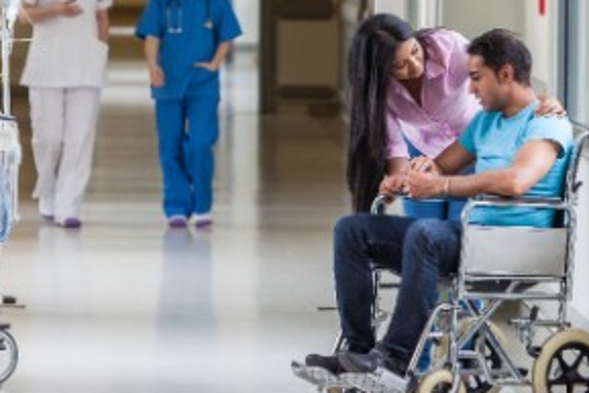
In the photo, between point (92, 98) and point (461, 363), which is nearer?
point (461, 363)

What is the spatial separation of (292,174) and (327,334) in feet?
29.6

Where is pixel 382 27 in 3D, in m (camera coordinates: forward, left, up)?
(10.12, -0.26, 0.51)

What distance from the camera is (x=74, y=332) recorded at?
12385 millimetres

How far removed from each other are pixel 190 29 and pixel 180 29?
52mm

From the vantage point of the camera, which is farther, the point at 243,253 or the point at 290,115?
the point at 290,115

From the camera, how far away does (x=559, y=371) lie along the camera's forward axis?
393 inches

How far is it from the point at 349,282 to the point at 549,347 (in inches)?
24.7

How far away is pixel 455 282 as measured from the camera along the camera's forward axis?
9.74 metres

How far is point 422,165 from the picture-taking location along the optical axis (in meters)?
9.97

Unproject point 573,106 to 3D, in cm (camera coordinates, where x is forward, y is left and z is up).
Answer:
(1341, -111, 36)

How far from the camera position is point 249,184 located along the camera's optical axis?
67.1 ft

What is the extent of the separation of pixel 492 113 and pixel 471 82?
0.22m

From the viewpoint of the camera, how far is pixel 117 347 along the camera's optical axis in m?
12.0

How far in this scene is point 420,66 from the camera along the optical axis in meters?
10.3

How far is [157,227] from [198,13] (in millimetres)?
1156

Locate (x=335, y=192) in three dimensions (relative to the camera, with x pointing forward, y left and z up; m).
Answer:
(19.85, -0.24, 0.02)

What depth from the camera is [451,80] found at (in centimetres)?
1061

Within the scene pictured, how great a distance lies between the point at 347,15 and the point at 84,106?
12333mm

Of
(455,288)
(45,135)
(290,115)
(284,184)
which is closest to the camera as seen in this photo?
(455,288)

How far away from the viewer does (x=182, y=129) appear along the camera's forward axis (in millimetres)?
17121

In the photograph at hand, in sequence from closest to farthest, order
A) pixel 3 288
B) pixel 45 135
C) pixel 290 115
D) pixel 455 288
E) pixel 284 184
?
1. pixel 455 288
2. pixel 3 288
3. pixel 45 135
4. pixel 284 184
5. pixel 290 115

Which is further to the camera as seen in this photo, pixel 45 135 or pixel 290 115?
pixel 290 115
